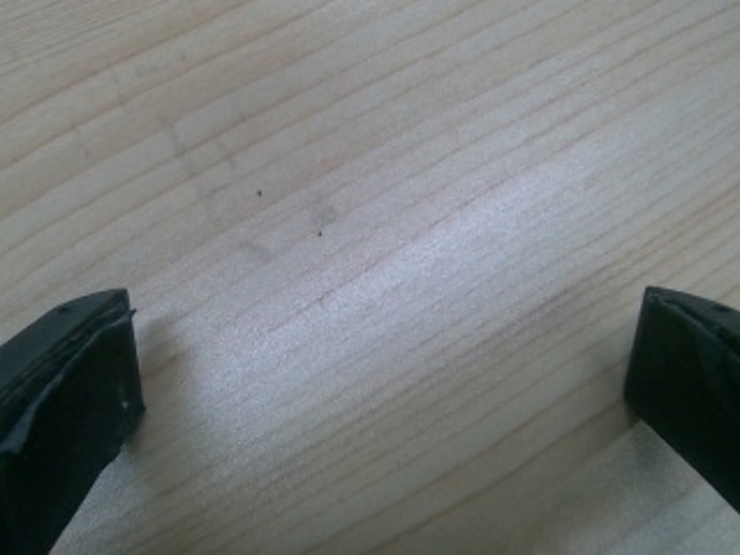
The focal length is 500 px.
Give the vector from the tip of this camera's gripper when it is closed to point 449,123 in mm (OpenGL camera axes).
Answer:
(18, 43, -3)

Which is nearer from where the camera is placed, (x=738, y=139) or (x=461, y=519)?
(x=461, y=519)

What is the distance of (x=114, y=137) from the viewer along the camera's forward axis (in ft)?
0.364

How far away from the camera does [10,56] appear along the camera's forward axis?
0.115 meters

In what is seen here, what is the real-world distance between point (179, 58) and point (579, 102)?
9.6cm

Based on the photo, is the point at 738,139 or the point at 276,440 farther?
the point at 738,139

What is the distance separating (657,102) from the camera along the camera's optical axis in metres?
0.123

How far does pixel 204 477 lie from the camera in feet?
0.301

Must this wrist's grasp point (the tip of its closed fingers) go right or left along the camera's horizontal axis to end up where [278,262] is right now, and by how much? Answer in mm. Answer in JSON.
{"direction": "left", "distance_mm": 20}

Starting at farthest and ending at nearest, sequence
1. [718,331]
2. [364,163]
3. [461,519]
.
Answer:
[364,163] > [461,519] > [718,331]

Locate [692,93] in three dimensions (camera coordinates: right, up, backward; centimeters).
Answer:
(7.6, 4.3, -12.4)

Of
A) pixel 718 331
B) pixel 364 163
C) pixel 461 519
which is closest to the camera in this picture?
pixel 718 331

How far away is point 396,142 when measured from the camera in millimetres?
115

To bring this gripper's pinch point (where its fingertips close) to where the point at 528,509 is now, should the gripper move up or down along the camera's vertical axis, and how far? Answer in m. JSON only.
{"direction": "down", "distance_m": 0.035}

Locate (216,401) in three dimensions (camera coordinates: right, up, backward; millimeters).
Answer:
(-30, -24, -96)

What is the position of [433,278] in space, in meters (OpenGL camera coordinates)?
(0.013, 0.000, -0.106)

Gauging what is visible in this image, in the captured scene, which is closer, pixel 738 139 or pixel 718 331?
pixel 718 331

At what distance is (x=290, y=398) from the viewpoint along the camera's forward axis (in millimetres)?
97

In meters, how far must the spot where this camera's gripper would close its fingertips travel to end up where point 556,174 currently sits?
0.051

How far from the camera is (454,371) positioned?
0.101 m

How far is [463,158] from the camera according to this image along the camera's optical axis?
0.115 meters

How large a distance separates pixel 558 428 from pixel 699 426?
0.028 m

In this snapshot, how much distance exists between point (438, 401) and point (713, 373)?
4.5 cm

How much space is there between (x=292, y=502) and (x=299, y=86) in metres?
0.091

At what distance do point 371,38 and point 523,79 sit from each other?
0.038 metres

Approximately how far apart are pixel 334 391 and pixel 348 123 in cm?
6.1

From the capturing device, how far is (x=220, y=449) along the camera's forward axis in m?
0.093
